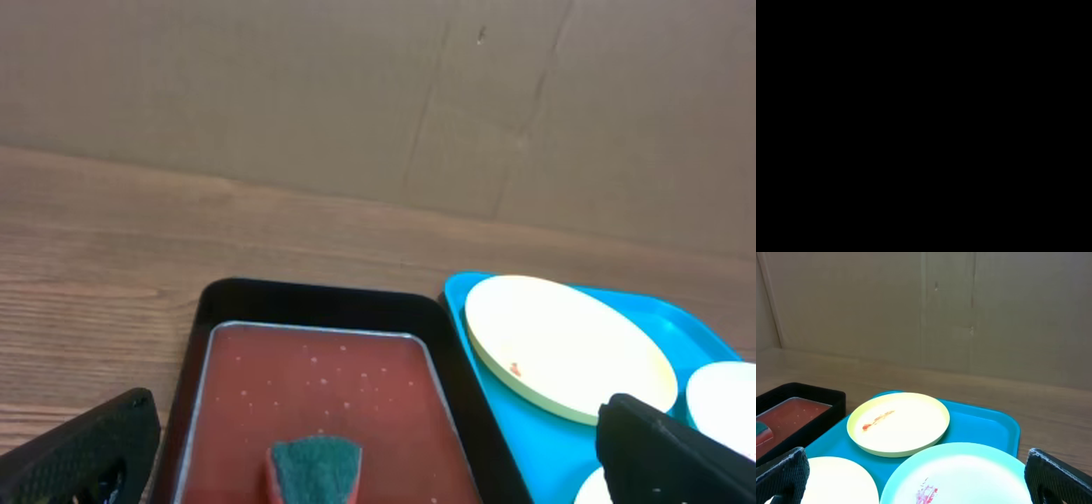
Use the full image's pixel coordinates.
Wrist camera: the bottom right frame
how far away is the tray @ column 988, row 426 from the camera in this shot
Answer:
It's about 41.1 cm away.
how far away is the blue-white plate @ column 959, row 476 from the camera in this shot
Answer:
It's about 30.5 cm away.
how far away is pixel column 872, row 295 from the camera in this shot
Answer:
It's about 68.3 cm away.
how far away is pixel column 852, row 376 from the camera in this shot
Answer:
It's about 65.6 cm away.
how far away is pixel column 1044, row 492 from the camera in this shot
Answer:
It's about 8.4 cm away.
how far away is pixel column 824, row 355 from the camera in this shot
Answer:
It's about 85.0 cm away.
